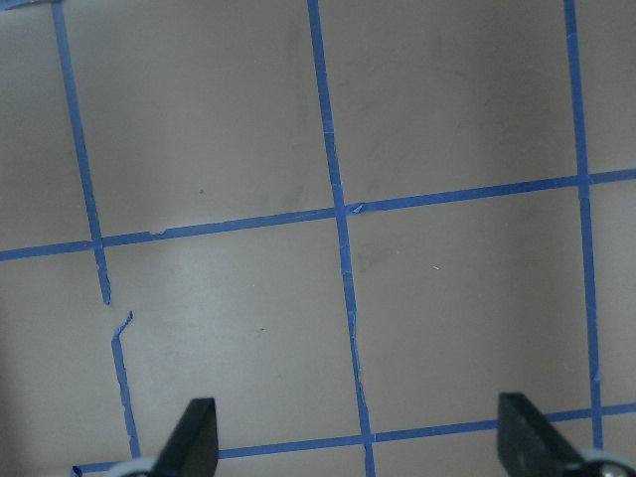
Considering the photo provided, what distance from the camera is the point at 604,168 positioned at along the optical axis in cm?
43.9

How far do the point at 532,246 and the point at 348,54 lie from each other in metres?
0.256

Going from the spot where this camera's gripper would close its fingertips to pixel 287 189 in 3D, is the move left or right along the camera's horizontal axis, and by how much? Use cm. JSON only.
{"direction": "left", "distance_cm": 4.3}

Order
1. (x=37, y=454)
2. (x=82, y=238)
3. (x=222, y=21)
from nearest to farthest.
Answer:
1. (x=222, y=21)
2. (x=82, y=238)
3. (x=37, y=454)

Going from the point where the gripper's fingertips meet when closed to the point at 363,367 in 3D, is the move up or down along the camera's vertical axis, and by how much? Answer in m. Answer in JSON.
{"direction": "down", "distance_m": 0.071}

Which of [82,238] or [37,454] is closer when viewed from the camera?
[82,238]

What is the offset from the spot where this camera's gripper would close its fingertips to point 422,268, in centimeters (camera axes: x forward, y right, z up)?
(29.4, 8.9, 2.9)

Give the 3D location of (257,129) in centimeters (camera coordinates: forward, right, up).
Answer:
(44.0, -5.9, 10.5)

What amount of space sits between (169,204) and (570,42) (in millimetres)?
408

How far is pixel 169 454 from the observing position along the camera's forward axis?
11.2cm

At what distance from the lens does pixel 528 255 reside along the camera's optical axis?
0.451m

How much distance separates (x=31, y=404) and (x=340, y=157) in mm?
410

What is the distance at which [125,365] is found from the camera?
1.551 ft

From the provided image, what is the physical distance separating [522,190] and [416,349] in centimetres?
18.6

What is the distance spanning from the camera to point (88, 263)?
46.0cm

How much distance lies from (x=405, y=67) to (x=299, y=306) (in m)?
0.251

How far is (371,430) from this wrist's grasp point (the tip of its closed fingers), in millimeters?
348

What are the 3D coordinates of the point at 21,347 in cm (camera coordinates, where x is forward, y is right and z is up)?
(47.3, -30.7, -11.0)

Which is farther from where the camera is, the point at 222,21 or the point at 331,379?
the point at 331,379

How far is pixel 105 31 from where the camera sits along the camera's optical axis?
43.2 cm

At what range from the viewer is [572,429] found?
473 mm

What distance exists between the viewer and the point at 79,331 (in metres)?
0.469

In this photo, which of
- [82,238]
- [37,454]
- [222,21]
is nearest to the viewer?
[222,21]

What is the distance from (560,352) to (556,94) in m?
0.252

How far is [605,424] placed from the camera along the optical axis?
0.471 metres

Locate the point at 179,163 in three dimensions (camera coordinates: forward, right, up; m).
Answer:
(0.446, -0.135, 0.074)

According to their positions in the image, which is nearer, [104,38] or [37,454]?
[104,38]
